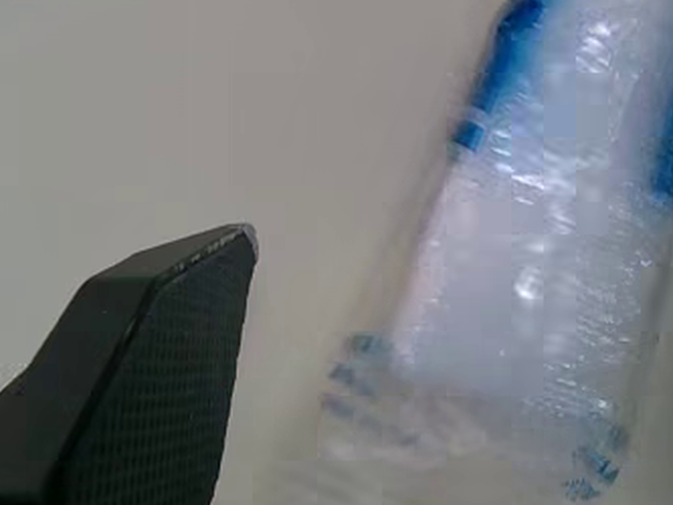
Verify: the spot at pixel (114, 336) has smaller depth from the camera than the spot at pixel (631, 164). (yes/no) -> Yes
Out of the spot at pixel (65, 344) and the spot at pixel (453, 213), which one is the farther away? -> The spot at pixel (453, 213) is further away.
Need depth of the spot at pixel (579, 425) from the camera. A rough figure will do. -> Somewhere near 4 inches.
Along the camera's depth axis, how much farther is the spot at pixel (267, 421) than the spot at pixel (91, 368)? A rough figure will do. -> About 2 inches.
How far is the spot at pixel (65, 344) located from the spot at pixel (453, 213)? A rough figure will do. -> ~2 inches
